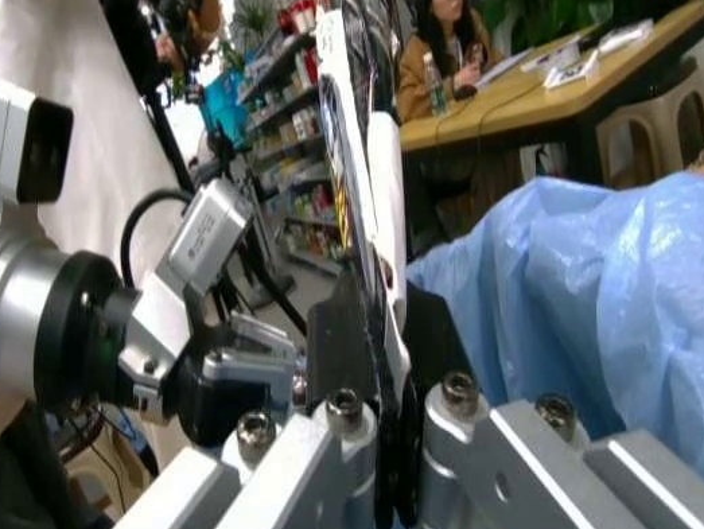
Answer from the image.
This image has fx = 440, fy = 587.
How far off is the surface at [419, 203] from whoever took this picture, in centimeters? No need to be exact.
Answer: 218 cm
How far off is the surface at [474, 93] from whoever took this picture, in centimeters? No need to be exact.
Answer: 168 cm
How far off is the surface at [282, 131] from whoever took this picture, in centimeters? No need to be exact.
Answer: 354 cm
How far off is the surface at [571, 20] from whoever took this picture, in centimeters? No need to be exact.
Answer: 221 cm
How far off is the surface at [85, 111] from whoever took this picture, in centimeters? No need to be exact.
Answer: 70 cm
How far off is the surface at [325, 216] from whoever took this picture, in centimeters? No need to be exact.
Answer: 309 cm
